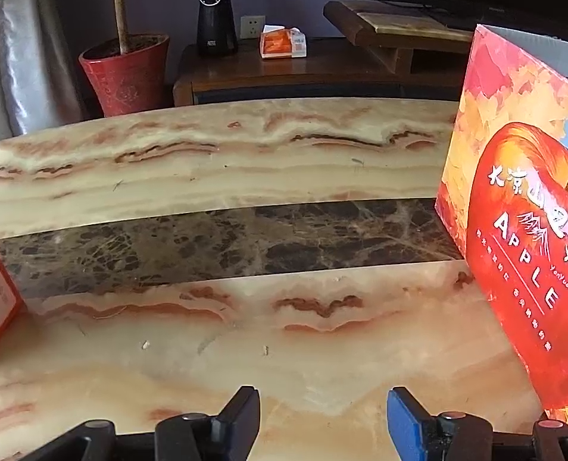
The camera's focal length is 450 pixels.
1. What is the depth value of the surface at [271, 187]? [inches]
19.5
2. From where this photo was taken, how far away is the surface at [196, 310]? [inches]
14.2
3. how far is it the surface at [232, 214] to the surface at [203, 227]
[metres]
0.034
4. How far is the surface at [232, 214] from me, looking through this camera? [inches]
18.0
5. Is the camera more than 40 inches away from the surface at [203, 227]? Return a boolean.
false
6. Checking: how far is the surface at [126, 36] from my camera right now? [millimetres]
1089
